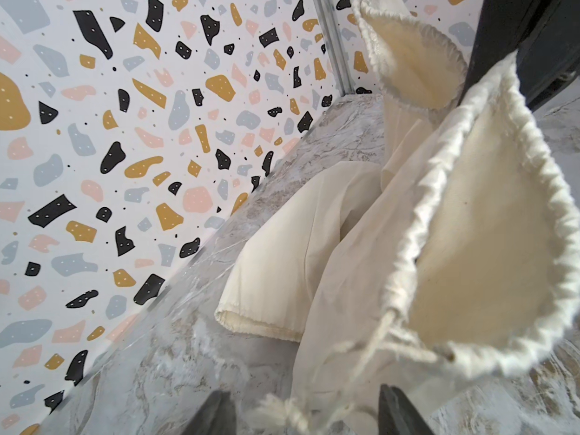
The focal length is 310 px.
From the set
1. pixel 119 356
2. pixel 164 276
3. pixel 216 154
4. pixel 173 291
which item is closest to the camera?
pixel 119 356

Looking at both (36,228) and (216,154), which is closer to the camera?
(36,228)

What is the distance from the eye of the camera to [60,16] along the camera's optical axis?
0.43 metres

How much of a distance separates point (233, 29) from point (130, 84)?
22.0cm

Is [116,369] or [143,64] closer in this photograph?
[116,369]

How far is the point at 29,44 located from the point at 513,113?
0.53m

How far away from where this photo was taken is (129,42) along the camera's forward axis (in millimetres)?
491

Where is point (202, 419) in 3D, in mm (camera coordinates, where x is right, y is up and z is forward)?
(-22, -48, 79)

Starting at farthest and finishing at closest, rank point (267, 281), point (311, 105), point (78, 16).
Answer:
point (311, 105) > point (78, 16) > point (267, 281)

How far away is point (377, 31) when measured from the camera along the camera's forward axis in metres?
0.23

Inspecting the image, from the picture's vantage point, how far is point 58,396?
0.49m

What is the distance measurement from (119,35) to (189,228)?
0.30 meters

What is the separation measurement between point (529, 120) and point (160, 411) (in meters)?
0.46

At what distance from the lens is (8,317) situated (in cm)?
43.5

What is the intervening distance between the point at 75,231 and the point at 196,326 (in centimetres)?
21.9

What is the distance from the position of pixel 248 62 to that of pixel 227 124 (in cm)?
12.5

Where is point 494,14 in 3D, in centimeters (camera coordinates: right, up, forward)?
(8.1, 7.5, 12.1)

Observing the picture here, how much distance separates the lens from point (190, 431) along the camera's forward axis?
2.98 inches

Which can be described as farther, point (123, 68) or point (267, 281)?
point (123, 68)

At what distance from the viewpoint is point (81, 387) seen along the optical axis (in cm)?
47.6

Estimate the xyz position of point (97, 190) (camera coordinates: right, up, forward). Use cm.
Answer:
(-28.7, 3.6, 48.9)

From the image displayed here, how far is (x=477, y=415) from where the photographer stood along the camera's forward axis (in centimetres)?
26.9

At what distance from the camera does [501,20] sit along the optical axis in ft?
0.39
